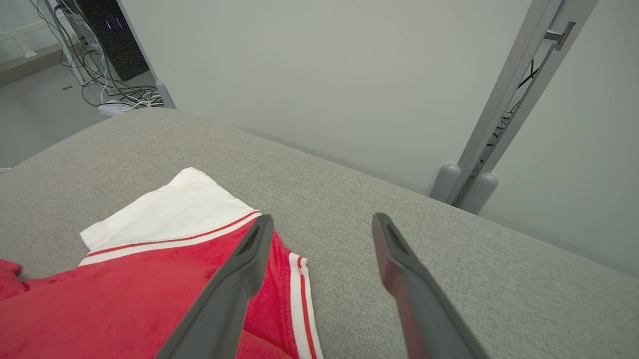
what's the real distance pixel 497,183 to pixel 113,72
roughly 171.4 cm
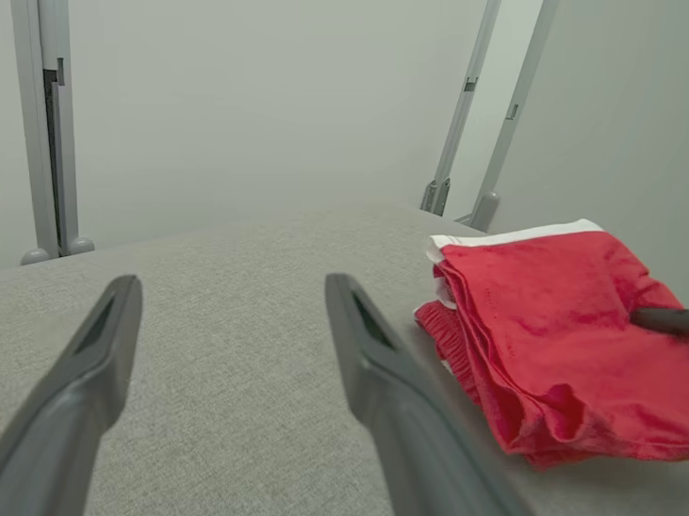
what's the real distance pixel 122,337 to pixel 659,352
roughly 30.1 cm
